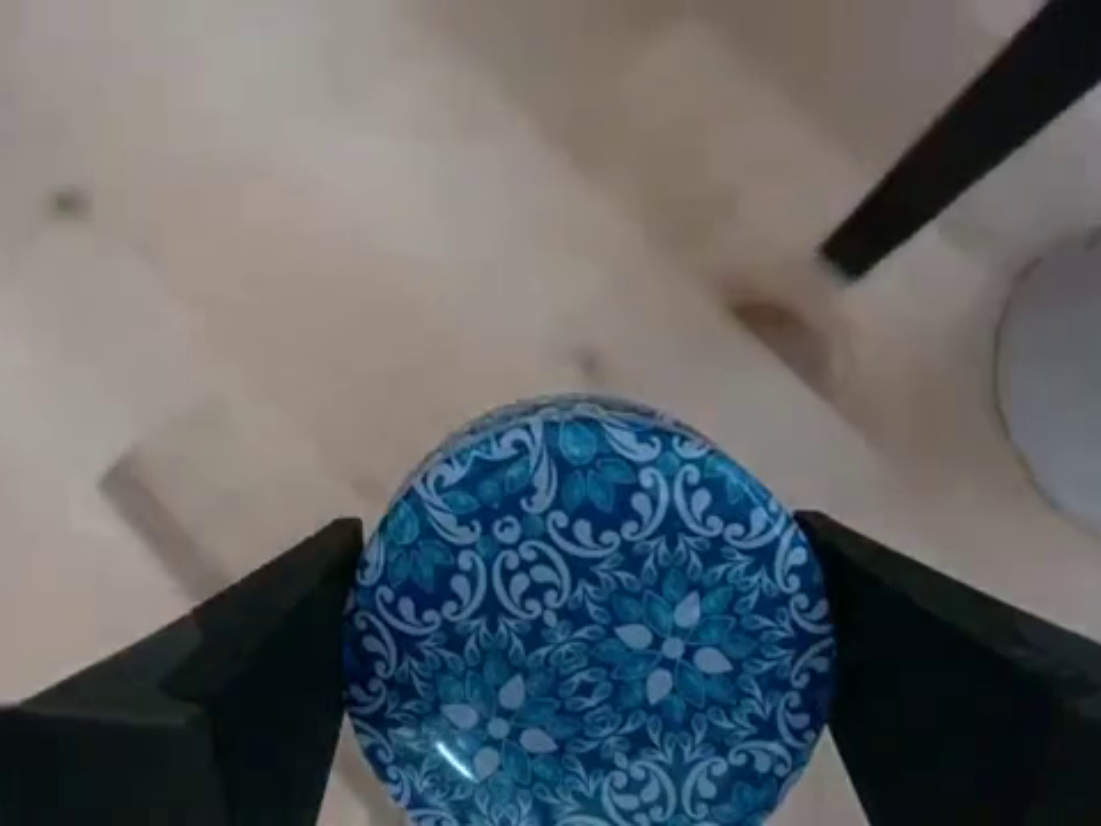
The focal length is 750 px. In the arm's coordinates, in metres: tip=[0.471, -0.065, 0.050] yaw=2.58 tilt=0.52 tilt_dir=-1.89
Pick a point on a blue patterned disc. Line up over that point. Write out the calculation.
Blue patterned disc: at (590, 609)
Spot straight below the gripper: (573, 544)
Offset right in the image ≈ 0.003 m
Offset up in the image ≈ -0.006 m
Image right, in the arm's axes = (cos(yaw), sin(yaw)) = (cos(2.58), sin(2.58)) = (-0.846, 0.533)
Image up, in the arm's axes = (-sin(yaw), cos(yaw)) = (-0.533, -0.846)
Move = offset right × image right + offset up × image up = 0.003 × (-0.846, 0.533) + (-0.006) × (-0.533, -0.846) = (0.001, 0.007) m
Target = tip + move = (0.471, -0.065) + (0.001, 0.007) = (0.472, -0.058) m
Distance to move = √(0.001² + 0.007²) = 0.007 m
Lined up before the move (within 0.02 m)? 0.007 < 0.02, so yes
